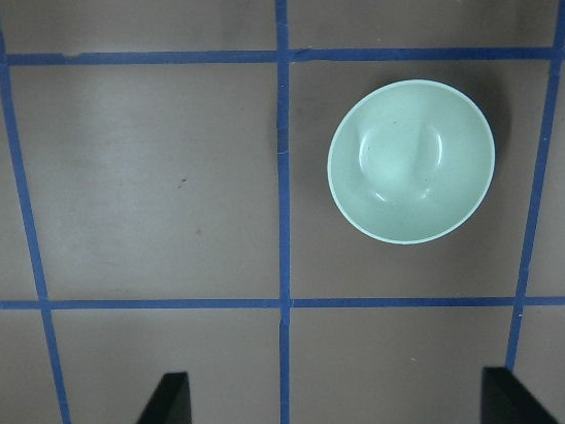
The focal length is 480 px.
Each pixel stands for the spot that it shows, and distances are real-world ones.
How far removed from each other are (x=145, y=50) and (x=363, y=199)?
22.9 centimetres

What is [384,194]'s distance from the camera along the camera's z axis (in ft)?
1.434

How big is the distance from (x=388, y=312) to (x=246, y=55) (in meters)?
0.284

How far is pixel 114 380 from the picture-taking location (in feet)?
1.719

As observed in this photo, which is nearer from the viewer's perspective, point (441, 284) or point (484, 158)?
point (484, 158)

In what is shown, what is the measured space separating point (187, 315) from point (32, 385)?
196 millimetres

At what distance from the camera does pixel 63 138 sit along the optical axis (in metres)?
0.440

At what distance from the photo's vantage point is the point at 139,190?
0.454 meters

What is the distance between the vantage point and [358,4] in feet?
1.308

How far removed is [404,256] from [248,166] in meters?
0.175

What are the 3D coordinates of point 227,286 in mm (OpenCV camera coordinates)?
(-55, 75, 484)

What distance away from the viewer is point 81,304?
49.5cm

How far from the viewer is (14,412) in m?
0.542

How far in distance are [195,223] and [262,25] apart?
0.191m

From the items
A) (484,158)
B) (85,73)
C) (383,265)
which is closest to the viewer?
(484,158)

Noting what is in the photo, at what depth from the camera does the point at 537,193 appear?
0.444m

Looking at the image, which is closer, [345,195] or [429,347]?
[345,195]

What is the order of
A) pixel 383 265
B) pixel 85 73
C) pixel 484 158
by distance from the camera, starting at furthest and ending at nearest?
pixel 383 265, pixel 85 73, pixel 484 158

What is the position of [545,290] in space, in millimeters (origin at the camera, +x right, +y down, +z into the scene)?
(265, 79, 474)

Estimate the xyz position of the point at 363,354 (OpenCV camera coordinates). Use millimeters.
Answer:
(85, 150, 504)

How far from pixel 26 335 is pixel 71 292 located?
76 mm

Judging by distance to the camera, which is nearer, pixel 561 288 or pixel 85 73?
pixel 85 73

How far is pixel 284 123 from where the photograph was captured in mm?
431
